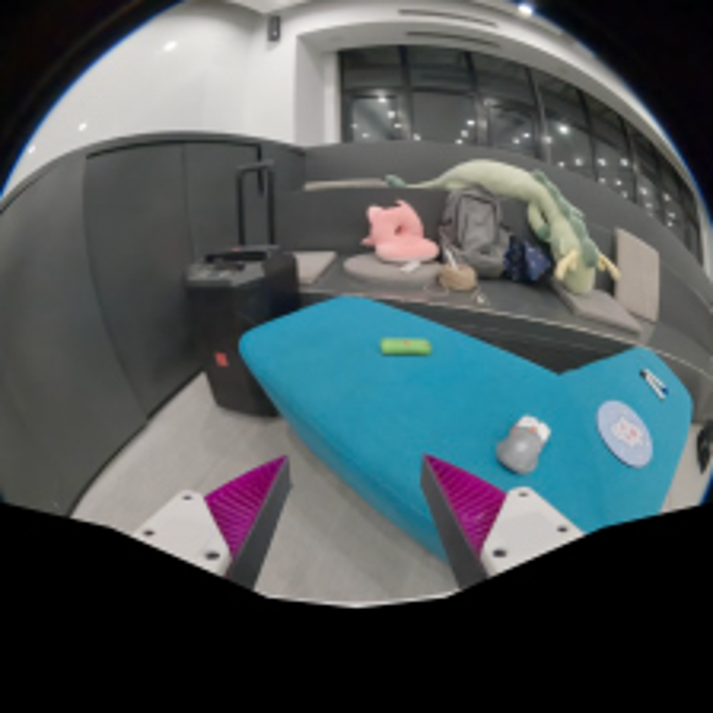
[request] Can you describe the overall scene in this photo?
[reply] A gripper with two magenta-lined fingers faces a blue upholstered seat or ottoman with a few small items on it. Behind it is a dark stepped seating area holding cushions, soft toys and bags, with dark windows above. A black wheeled-looking case with a raised handle stands to the left on a pale floor.
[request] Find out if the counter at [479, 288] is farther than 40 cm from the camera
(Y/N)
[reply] Y
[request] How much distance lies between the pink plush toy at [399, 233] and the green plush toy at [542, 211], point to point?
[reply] About 75.3 cm
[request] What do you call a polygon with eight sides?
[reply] An octagon
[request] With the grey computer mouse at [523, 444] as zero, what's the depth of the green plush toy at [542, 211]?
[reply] About 63.5 cm
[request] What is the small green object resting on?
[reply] It is lying on the blue upholstered surface.
